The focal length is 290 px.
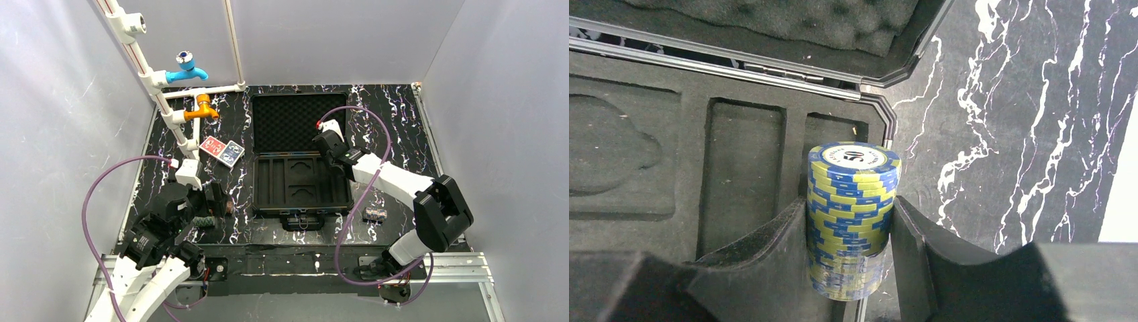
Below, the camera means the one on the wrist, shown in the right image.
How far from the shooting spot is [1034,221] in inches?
12.50

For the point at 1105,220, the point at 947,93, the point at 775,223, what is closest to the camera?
the point at 775,223

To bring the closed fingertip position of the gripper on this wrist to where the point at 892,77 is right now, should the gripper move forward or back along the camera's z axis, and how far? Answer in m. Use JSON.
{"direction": "forward", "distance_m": 0.023}

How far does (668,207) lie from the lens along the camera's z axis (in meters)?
0.16

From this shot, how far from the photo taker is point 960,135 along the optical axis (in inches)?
10.54

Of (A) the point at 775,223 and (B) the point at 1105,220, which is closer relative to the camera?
(A) the point at 775,223

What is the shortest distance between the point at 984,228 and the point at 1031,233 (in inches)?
2.73

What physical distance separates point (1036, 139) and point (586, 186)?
0.36 meters

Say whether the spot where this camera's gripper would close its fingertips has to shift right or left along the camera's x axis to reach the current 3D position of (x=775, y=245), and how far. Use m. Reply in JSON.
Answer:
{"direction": "left", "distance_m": 0.021}

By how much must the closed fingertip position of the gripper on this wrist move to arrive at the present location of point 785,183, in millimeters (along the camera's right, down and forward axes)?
(-38, -8, 18)

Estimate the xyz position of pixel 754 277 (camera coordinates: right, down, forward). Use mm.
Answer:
(-22, 25, 65)

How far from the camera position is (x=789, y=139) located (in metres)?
0.17

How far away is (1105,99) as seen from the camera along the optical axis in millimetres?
327

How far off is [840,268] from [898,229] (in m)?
0.03

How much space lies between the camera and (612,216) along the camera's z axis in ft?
0.48

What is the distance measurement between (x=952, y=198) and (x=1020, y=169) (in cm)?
8.8

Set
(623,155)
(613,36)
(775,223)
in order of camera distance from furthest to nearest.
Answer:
1. (623,155)
2. (613,36)
3. (775,223)

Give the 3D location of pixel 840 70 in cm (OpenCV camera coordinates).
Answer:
(-0.8, -5.3, 16.4)

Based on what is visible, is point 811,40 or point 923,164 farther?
point 923,164

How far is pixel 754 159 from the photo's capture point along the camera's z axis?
7.06 inches

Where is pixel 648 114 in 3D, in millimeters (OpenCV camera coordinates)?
(-108, -26, 151)

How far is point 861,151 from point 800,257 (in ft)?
0.18

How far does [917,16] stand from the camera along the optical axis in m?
0.16

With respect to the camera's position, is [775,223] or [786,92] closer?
[775,223]

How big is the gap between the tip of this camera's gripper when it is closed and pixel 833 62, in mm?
79

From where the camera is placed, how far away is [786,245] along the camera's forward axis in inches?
3.71

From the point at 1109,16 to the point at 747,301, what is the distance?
428 millimetres
